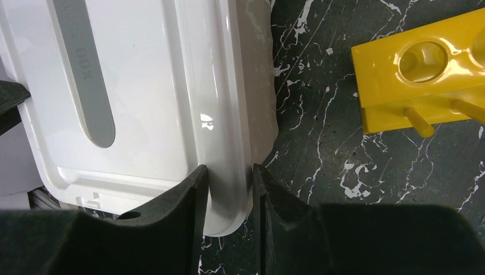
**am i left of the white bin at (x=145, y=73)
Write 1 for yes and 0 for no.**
0

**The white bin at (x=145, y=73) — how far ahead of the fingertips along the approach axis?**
roughly 1.5 inches

